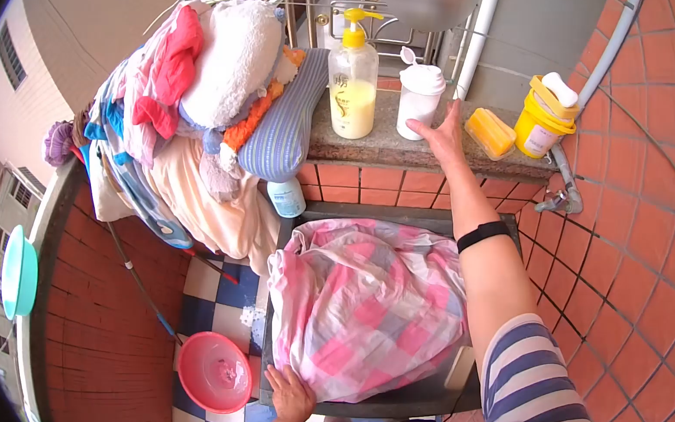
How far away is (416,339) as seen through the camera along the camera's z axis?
60.2cm

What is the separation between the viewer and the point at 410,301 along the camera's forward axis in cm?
66.6

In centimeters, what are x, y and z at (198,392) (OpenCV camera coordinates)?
(-71.9, 90.8, 96.9)

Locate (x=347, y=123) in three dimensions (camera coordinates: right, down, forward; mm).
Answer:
(17, -163, 482)

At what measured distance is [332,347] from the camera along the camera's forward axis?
54.1 cm

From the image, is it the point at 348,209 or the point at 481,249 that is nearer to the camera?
the point at 481,249

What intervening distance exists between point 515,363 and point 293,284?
464mm

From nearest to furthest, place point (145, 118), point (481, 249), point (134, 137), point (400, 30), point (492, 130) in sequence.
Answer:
point (481, 249), point (145, 118), point (134, 137), point (492, 130), point (400, 30)

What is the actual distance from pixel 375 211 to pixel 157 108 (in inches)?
23.64

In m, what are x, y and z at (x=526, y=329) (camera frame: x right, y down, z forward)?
(0.191, 0.126, 0.203)

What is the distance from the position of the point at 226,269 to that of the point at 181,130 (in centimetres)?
111.5

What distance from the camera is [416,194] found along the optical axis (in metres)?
0.690

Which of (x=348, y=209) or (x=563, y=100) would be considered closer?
(x=563, y=100)

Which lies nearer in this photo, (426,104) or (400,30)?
(426,104)

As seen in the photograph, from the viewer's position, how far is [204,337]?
41.76 inches

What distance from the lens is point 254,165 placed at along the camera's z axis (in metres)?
0.451

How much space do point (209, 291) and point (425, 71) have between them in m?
1.449

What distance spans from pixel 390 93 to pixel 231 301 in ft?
4.256

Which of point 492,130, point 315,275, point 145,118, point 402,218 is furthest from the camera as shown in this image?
point 402,218

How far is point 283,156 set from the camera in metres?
0.443

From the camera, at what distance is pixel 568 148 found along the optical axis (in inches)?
17.39

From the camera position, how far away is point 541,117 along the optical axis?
38.9 cm

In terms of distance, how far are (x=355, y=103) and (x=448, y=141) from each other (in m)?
0.176
